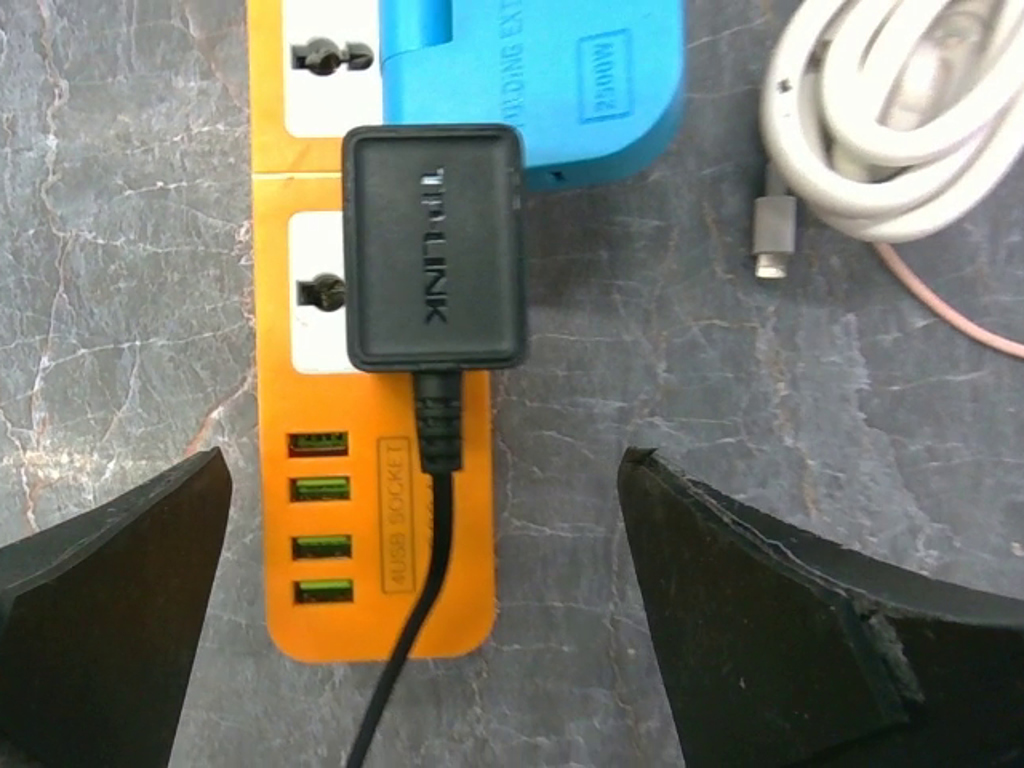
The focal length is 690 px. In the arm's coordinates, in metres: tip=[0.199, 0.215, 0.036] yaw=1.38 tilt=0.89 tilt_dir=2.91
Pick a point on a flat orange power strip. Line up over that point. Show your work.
Flat orange power strip: pixel (373, 400)
Where the gripper would land: (422, 464)
Offset right in the picture ≈ -0.010 m
Offset up in the picture ≈ 0.014 m
Picture right, in the arm's axes = (cos(yaw), sin(yaw)) = (cos(1.38), sin(1.38)) = (0.190, 0.982)
Picture up, in the arm's axes = (-sin(yaw), cos(yaw)) = (-0.982, 0.190)
Move = offset right × picture right + offset up × picture up = -0.010 × (0.190, 0.982) + 0.014 × (-0.982, 0.190) = (-0.016, -0.007) m
Target = tip + move = (0.199, 0.215) + (-0.016, -0.007) = (0.183, 0.208) m
Length of the move = √((-0.016)² + (-0.007)²) = 0.017 m
Already lined up (within 0.02 m)? 0.017 < 0.02, so yes
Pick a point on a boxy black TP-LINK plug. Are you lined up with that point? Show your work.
Boxy black TP-LINK plug: pixel (434, 248)
Where the gripper would land: (422, 464)
Offset right in the picture ≈ -0.001 m
Offset up in the picture ≈ 0.036 m
Picture right, in the arm's axes = (cos(yaw), sin(yaw)) = (cos(1.38), sin(1.38)) = (0.190, 0.982)
Picture up, in the arm's axes = (-sin(yaw), cos(yaw)) = (-0.982, 0.190)
Move = offset right × picture right + offset up × picture up = -0.001 × (0.190, 0.982) + 0.036 × (-0.982, 0.190) = (-0.036, 0.006) m
Target = tip + move = (0.199, 0.215) + (-0.036, 0.006) = (0.163, 0.221) m
Length of the move = √((-0.036)² + 0.006²) = 0.036 m
Lined up (within 0.02 m)? 0.036 ≥ 0.02, so no
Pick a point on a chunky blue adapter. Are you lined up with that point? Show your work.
Chunky blue adapter: pixel (557, 80)
Where the gripper would land: (422, 464)
Offset right in the picture ≈ 0.021 m
Offset up in the picture ≈ 0.069 m
Picture right, in the arm's axes = (cos(yaw), sin(yaw)) = (cos(1.38), sin(1.38)) = (0.190, 0.982)
Picture up, in the arm's axes = (-sin(yaw), cos(yaw)) = (-0.982, 0.190)
Move = offset right × picture right + offset up × picture up = 0.021 × (0.190, 0.982) + 0.069 × (-0.982, 0.190) = (-0.064, 0.034) m
Target = tip + move = (0.199, 0.215) + (-0.064, 0.034) = (0.135, 0.249) m
Length of the move = √((-0.064)² + 0.034²) = 0.072 m
Lined up (within 0.02 m)? 0.072 ≥ 0.02, so no
